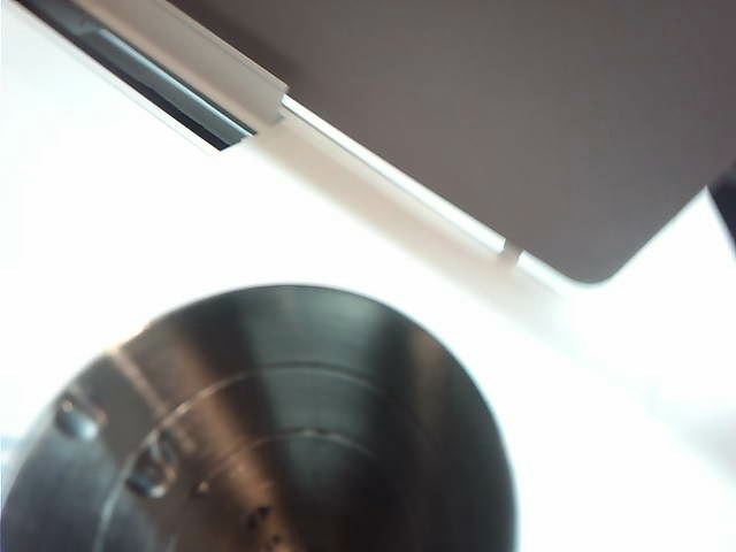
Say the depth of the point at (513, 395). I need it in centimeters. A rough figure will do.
47

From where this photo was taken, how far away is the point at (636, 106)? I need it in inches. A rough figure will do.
18

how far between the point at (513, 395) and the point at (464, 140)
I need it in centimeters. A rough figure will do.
26

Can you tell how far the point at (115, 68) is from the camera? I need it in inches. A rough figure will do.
23

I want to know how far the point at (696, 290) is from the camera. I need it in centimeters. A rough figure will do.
72

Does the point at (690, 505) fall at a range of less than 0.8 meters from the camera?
yes

